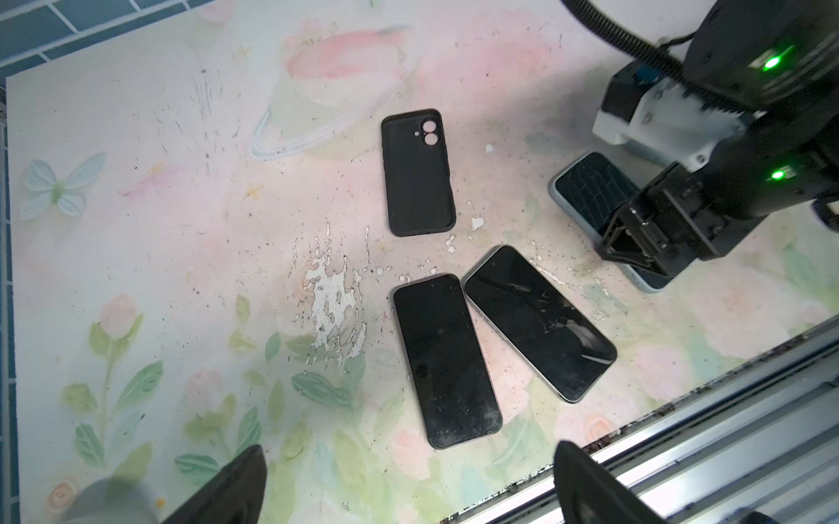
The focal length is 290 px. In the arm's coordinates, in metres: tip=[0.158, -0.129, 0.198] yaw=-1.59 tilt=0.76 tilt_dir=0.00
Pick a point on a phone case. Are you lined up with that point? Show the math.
Phone case: at (421, 199)
Spot straight below the gripper: (409, 407)
Offset right in the picture ≈ 0.015 m
Offset up in the picture ≈ 0.206 m
Picture right, in the arm's axes = (cos(yaw), sin(yaw)) = (cos(-1.59), sin(-1.59)) = (-0.019, -1.000)
Picture up, in the arm's axes = (-sin(yaw), cos(yaw)) = (1.000, -0.019)
Move = offset right × picture right + offset up × picture up = 0.015 × (-0.019, -1.000) + 0.206 × (1.000, -0.019) = (0.206, -0.019) m
Goal = tip + move = (0.158, -0.129) + (0.206, -0.019) = (0.364, -0.148) m
Length of the move = √(0.206² + (-0.019)²) = 0.207 m
Lined up (within 0.02 m)? 0.207 ≥ 0.02, so no
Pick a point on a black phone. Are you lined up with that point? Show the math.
Black phone: at (590, 190)
Spot straight below the gripper: (409, 407)
Offset right in the picture ≈ 0.200 m
Offset up in the picture ≈ 0.208 m
Picture right, in the arm's axes = (cos(yaw), sin(yaw)) = (cos(-1.59), sin(-1.59)) = (-0.019, -1.000)
Picture up, in the arm's axes = (-sin(yaw), cos(yaw)) = (1.000, -0.019)
Move = offset right × picture right + offset up × picture up = 0.200 × (-0.019, -1.000) + 0.208 × (1.000, -0.019) = (0.204, -0.204) m
Goal = tip + move = (0.158, -0.129) + (0.204, -0.204) = (0.362, -0.333) m
Length of the move = √(0.204² + (-0.204)²) = 0.288 m
Lined up (within 0.02 m)? 0.288 ≥ 0.02, so no
